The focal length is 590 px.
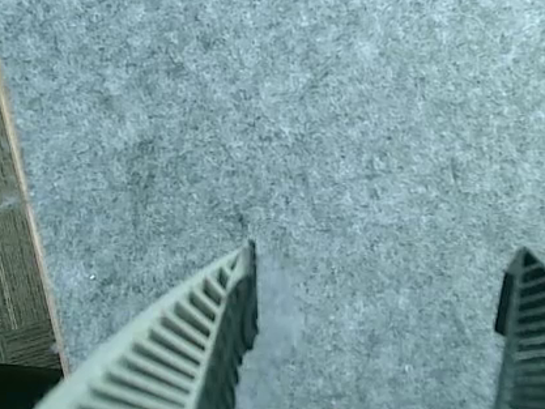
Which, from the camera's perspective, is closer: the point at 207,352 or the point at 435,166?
the point at 207,352

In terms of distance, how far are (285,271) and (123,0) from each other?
0.11 meters

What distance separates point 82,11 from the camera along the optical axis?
201 millimetres

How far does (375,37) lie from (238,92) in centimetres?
5.0

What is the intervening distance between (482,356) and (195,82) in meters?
0.13

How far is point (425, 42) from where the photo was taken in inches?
7.70

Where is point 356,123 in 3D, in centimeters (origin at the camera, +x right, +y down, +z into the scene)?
(2.8, -2.7, 19.8)

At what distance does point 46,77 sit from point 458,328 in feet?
0.53

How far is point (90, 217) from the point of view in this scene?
206 mm

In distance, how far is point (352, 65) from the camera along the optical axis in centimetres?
19.8

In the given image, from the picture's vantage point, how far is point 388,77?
0.20m

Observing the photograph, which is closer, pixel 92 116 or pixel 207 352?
pixel 207 352

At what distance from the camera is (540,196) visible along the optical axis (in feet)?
0.64

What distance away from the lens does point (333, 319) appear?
20.2 cm

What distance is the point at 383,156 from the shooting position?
0.20m

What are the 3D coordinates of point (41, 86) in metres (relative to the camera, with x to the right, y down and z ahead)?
(-0.078, -0.040, 0.204)

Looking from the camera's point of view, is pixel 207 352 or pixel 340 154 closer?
pixel 207 352

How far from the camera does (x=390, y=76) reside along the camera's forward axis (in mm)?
197

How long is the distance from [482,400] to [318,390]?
0.180ft

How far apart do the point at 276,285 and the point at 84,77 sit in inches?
3.76

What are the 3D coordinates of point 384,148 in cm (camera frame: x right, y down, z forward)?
(3.8, -1.9, 19.8)
